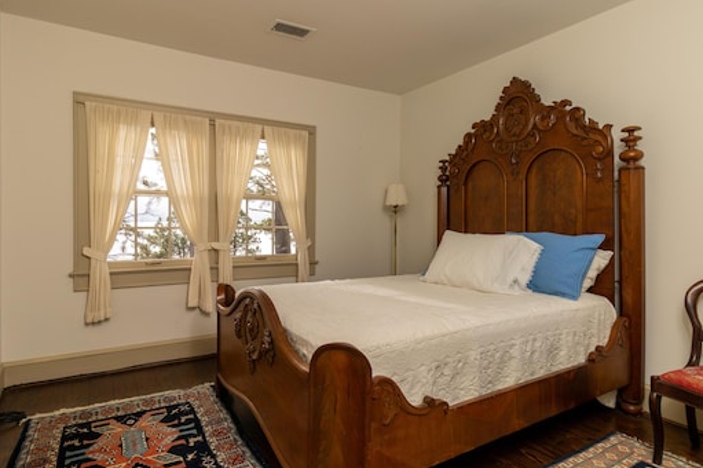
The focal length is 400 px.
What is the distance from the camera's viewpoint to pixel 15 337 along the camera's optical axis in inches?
115

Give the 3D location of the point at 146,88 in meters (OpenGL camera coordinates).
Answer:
(-1.75, 1.24, -3.37)

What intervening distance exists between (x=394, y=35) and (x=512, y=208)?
1694 mm

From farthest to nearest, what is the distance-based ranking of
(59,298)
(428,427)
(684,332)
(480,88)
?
1. (480,88)
2. (59,298)
3. (684,332)
4. (428,427)

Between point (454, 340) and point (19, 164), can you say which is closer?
point (454, 340)

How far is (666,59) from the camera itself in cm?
260

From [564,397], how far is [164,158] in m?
3.40

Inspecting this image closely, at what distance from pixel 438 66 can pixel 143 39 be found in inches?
103

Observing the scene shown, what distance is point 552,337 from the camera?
222 cm

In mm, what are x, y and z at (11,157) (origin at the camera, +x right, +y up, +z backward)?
(-2521, 566, -2896)

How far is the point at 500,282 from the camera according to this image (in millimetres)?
2736

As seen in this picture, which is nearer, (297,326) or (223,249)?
(297,326)

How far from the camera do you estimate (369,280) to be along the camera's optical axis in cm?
327

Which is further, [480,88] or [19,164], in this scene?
[480,88]

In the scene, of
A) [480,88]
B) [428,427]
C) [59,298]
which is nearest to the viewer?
[428,427]

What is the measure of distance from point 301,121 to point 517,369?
10.2ft

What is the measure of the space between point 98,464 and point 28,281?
175 centimetres

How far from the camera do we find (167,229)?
3.53 metres

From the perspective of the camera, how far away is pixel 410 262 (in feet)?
15.2

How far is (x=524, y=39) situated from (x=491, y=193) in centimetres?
126

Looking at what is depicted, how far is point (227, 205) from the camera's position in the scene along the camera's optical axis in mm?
3684

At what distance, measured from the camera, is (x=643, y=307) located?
8.55ft

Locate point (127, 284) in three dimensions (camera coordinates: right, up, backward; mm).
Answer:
(-1884, -421, -3299)
